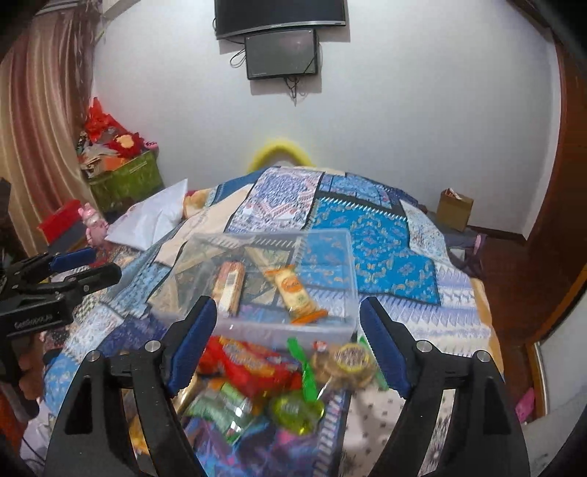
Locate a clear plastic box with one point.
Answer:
(341, 257)

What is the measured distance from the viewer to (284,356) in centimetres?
22.9

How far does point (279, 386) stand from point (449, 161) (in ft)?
4.969

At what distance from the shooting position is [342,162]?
1.285 m

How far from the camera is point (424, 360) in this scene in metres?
0.062

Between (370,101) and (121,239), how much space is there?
141.0 cm

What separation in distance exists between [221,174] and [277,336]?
1460 millimetres

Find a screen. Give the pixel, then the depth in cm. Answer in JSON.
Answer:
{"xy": [283, 51], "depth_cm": 87.0}

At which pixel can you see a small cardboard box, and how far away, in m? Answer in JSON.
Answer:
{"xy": [455, 213], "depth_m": 0.987}

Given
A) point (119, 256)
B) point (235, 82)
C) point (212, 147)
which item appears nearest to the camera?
point (119, 256)

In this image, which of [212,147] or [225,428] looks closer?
[225,428]

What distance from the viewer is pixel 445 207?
1020 mm

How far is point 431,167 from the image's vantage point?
3.776ft

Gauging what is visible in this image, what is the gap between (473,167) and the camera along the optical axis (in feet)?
3.433

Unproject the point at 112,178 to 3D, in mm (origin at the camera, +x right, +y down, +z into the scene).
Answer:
(-1133, -420, 1114)

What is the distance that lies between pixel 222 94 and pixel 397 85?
1.029 meters

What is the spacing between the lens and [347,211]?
0.490m

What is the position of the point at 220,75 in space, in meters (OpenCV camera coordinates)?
(-0.402, -1.018, 1.060)

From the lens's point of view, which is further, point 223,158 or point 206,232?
point 223,158

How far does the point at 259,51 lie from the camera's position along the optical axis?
88.0cm
